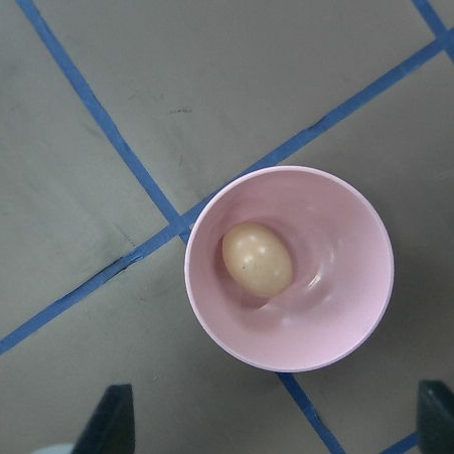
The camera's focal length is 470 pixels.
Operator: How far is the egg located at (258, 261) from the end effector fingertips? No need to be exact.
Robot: 0.17 m
